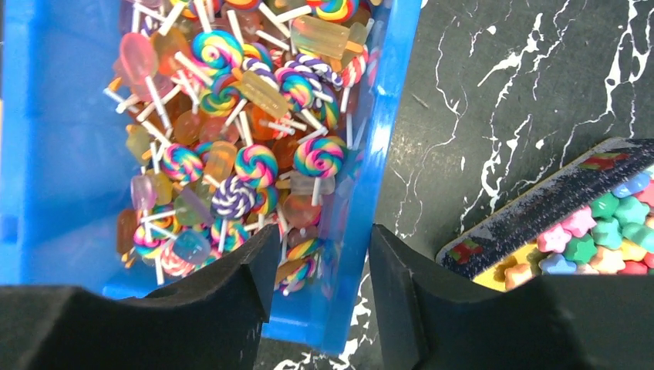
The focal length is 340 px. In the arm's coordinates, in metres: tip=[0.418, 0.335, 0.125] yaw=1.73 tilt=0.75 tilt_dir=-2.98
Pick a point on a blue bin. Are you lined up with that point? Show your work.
Blue bin: at (69, 169)
Spot straight below the gripper: (323, 211)
Gap right in the image ≈ -0.118 m
Gap up in the image ≈ 0.028 m
Image right, in the arm's axes = (cos(yaw), sin(yaw)) = (cos(1.73), sin(1.73)) = (-0.159, 0.987)
Image up, in the arm's axes = (-sin(yaw), cos(yaw)) = (-0.987, -0.159)
Move = gap right × image right + gap up × image up = -0.118 × (-0.159, 0.987) + 0.028 × (-0.987, -0.159) = (-0.009, -0.121) m
New position = tip + move = (0.418, 0.335) + (-0.009, -0.121) = (0.409, 0.214) m
Length of the move = √((-0.009)² + (-0.121)²) = 0.121 m
Lined up (within 0.02 m)? 0.121 ≥ 0.02, so no
